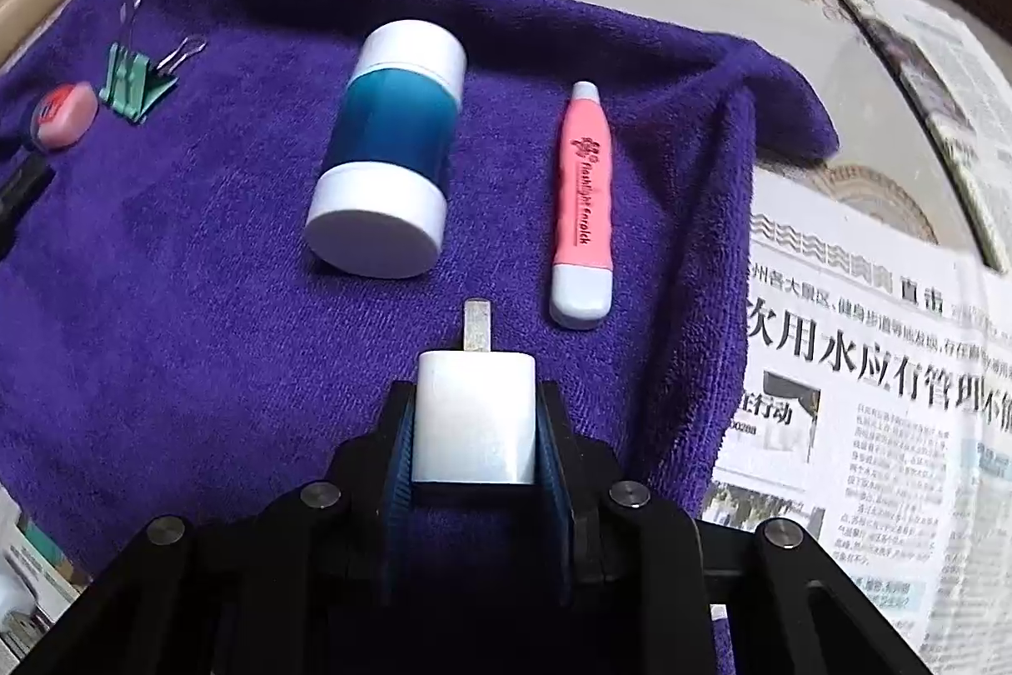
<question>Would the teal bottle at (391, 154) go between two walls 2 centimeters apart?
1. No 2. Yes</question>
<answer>1</answer>
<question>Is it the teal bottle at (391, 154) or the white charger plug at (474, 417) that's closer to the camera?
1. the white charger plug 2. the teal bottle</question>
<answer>1</answer>
